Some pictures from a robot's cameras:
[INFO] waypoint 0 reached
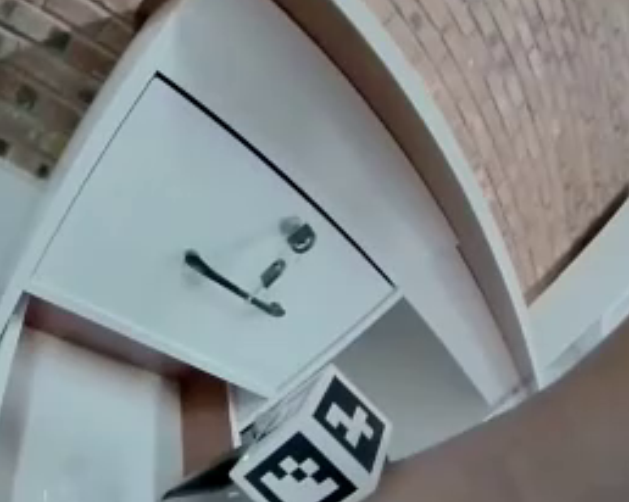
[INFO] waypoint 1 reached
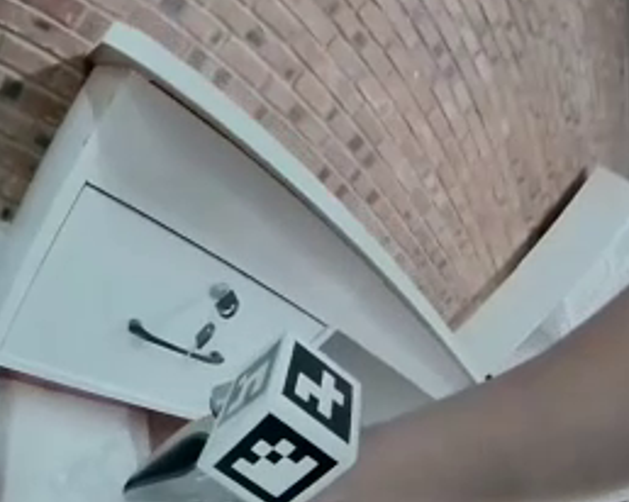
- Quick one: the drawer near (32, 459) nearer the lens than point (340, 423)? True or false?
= false
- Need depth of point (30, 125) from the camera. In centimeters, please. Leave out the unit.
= 57.7
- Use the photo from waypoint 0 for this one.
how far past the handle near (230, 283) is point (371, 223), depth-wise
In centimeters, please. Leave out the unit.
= 5.1
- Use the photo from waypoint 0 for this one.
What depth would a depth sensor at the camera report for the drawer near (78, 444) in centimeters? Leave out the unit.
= 31.7
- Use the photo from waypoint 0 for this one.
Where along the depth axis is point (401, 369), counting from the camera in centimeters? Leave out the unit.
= 78.0
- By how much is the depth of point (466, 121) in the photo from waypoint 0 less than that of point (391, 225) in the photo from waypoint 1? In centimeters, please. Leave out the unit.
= 19.2
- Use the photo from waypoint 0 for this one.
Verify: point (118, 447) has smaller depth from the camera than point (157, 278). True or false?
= false
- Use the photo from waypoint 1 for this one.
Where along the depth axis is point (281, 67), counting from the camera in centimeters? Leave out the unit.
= 83.4
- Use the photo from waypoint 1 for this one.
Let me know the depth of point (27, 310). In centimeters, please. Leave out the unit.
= 23.4
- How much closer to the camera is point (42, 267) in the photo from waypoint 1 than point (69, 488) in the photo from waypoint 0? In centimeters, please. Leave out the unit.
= 4.5
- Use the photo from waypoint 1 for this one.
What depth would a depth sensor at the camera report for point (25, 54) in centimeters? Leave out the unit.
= 52.6
